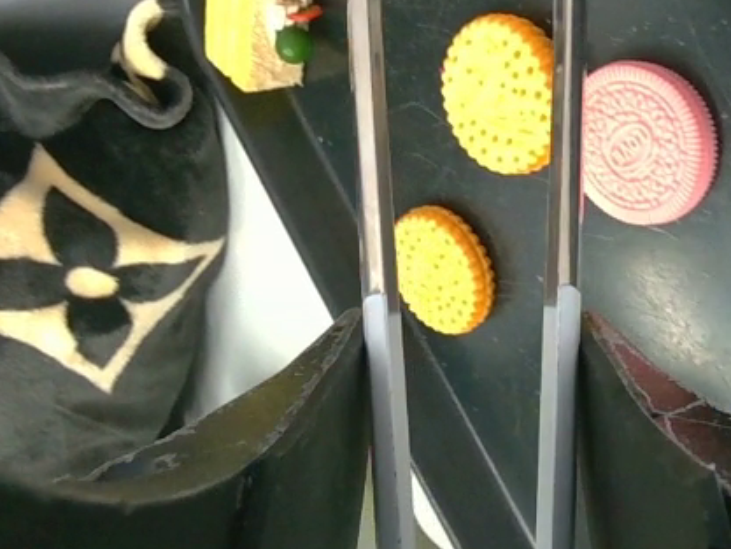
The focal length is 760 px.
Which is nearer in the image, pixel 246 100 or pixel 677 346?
pixel 677 346

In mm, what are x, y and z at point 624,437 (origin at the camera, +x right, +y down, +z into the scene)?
(29, 18, 82)

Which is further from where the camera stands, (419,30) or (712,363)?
(419,30)

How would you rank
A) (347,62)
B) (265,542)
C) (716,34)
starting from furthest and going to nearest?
(347,62)
(716,34)
(265,542)

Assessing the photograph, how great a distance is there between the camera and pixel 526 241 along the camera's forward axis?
249mm

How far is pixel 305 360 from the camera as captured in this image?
0.12m

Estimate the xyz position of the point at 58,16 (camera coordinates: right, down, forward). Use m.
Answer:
(-0.146, -0.125, 0.384)

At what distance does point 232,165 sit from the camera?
0.40 meters

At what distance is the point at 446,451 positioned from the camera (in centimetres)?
31.2

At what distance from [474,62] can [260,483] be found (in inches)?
7.06

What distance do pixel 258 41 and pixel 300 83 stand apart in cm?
3.1

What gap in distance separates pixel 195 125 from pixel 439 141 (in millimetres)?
155

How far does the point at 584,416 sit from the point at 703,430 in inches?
1.14

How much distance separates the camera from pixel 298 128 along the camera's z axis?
0.33 metres

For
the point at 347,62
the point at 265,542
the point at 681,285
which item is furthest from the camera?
the point at 347,62

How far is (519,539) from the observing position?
0.31 m

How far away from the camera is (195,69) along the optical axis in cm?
37.5

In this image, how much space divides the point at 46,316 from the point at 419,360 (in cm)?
17.7

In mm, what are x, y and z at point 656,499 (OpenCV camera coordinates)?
(26, 20, 65)

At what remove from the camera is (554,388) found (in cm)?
12.1

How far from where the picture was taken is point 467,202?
0.27 meters

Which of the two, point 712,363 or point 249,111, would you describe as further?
point 249,111

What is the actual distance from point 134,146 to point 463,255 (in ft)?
0.62
